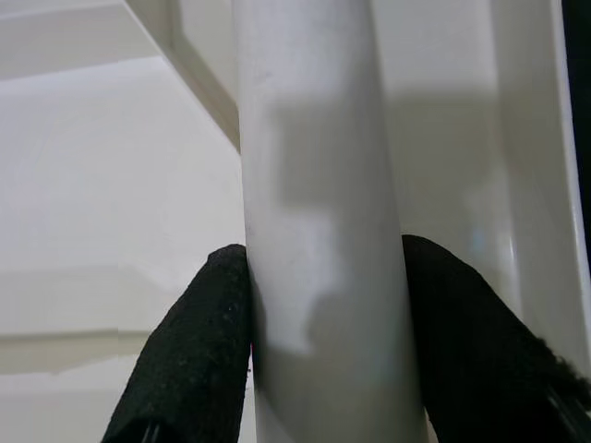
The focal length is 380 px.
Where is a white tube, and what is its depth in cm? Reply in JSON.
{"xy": [335, 374], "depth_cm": 7.3}
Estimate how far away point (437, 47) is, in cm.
14.1
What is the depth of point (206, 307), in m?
0.071
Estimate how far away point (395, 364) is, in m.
0.075
